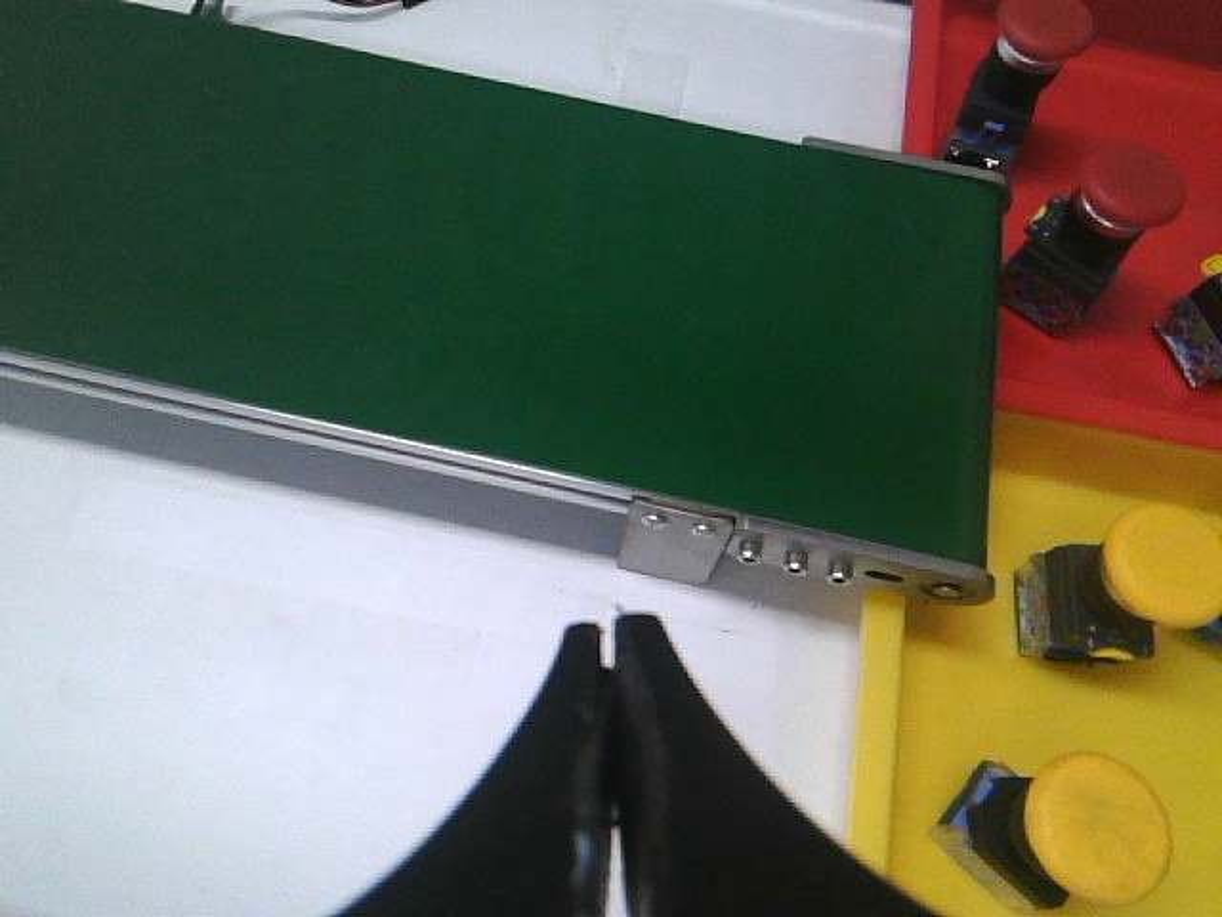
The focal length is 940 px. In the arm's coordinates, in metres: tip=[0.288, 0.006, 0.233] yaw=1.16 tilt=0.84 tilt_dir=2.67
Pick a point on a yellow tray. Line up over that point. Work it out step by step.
Yellow tray: pixel (944, 669)
Spot straight below the gripper: (582, 841)
Gap right in the image ≈ 0.131 m
Gap up in the image ≈ 0.056 m
Image right, in the arm's axes = (cos(yaw), sin(yaw)) = (cos(1.16), sin(1.16)) = (0.399, 0.917)
Image up, in the arm's axes = (-sin(yaw), cos(yaw)) = (-0.917, 0.399)
Move = gap right × image right + gap up × image up = 0.131 × (0.399, 0.917) + 0.056 × (-0.917, 0.399) = (0.001, 0.142) m
New position = tip + move = (0.288, 0.006) + (0.001, 0.142) = (0.289, 0.148) m
Distance to move = √(0.001² + 0.142²) = 0.142 m
Already lined up (within 0.02 m)? 0.142 ≥ 0.02, so no
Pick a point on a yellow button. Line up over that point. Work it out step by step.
Yellow button: pixel (1096, 822)
Spot straight below the gripper: (582, 841)
Gap right in the image ≈ 0.134 m
Gap up in the image ≈ -0.002 m
Image right, in the arm's axes = (cos(yaw), sin(yaw)) = (cos(1.16), sin(1.16)) = (0.399, 0.917)
Image up, in the arm's axes = (-sin(yaw), cos(yaw)) = (-0.917, 0.399)
Move = gap right × image right + gap up × image up = 0.134 × (0.399, 0.917) + (-0.002) × (-0.917, 0.399) = (0.055, 0.122) m
New position = tip + move = (0.288, 0.006) + (0.055, 0.122) = (0.343, 0.128) m
Distance to move = √(0.055² + 0.122²) = 0.134 m
Already lined up (within 0.02 m)? 0.134 ≥ 0.02, so no
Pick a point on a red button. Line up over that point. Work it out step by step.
Red button: pixel (1045, 29)
Spot straight below the gripper: (582, 841)
Gap right in the image ≈ 0.180 m
Gap up in the image ≈ 0.287 m
Image right, in the arm's axes = (cos(yaw), sin(yaw)) = (cos(1.16), sin(1.16)) = (0.399, 0.917)
Image up, in the arm's axes = (-sin(yaw), cos(yaw)) = (-0.917, 0.399)
Move = gap right × image right + gap up × image up = 0.180 × (0.399, 0.917) + 0.287 × (-0.917, 0.399) = (-0.191, 0.280) m
New position = tip + move = (0.288, 0.006) + (-0.191, 0.280) = (0.097, 0.286) m
Distance to move = √((-0.191)² + 0.280²) = 0.339 m
Already lined up (within 0.02 m)? 0.339 ≥ 0.02, so no
